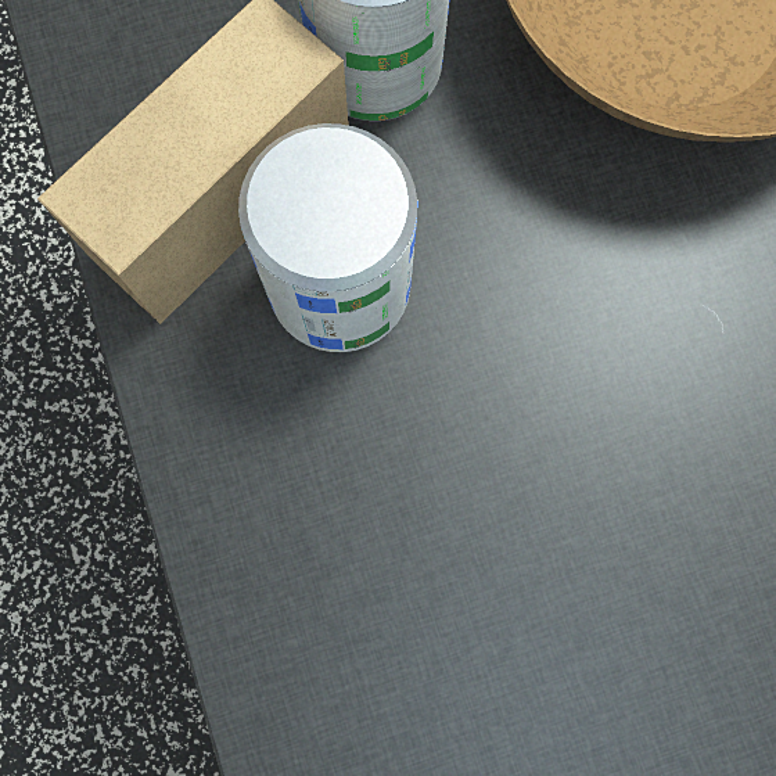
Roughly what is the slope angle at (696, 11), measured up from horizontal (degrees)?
0 deg
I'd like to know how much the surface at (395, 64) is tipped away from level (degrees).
90 deg
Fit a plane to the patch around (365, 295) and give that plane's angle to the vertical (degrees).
0 deg
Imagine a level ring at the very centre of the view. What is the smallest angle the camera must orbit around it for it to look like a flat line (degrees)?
78 deg
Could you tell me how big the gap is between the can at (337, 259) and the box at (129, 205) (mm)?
16 mm
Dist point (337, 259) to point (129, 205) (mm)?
105 mm
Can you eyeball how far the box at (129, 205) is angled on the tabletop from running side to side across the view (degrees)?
47 deg
